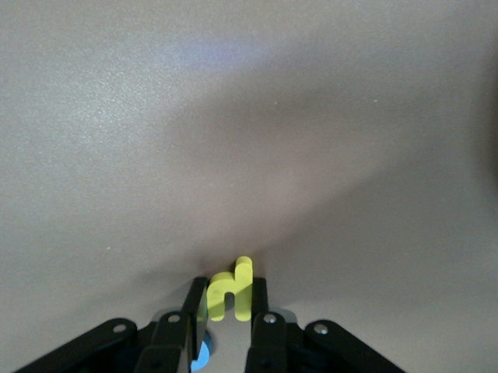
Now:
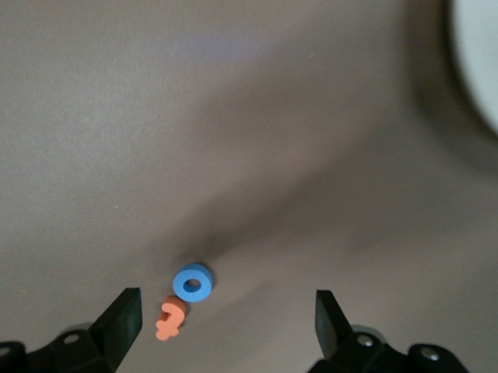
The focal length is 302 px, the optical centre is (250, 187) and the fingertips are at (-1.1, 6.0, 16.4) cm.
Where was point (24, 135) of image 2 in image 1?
[15, 141]
